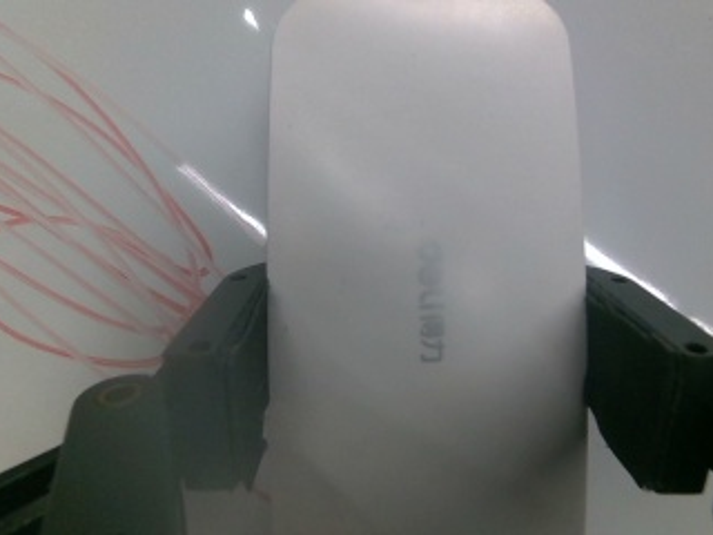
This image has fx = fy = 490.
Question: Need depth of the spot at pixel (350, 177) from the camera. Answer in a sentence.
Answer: The distance from the camera to the spot at pixel (350, 177) is 3.4in.

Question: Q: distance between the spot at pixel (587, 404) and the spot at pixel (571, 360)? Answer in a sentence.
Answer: The real-world distance between the spot at pixel (587, 404) and the spot at pixel (571, 360) is approximately 0.4in.

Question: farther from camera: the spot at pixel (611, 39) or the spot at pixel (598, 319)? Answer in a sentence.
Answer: Checking the spot at pixel (611, 39) against the spot at pixel (598, 319), the farther from the camera turns out to be the spot at pixel (611, 39).

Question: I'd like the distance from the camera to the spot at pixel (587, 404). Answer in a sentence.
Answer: Relative to the camera, the spot at pixel (587, 404) sits at a depth of 3.4in.

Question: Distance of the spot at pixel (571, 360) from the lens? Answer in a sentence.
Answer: The spot at pixel (571, 360) has a depth from the camera of 3.3in.

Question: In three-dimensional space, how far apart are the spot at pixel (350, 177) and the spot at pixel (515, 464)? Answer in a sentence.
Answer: Going straight from the spot at pixel (350, 177) to the spot at pixel (515, 464) covers 2.3in.

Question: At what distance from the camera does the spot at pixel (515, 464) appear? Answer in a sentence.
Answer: The spot at pixel (515, 464) lies at roughly 3.3in from the camera.

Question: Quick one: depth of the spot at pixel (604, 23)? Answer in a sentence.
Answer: The distance from the camera to the spot at pixel (604, 23) is 5.3in.

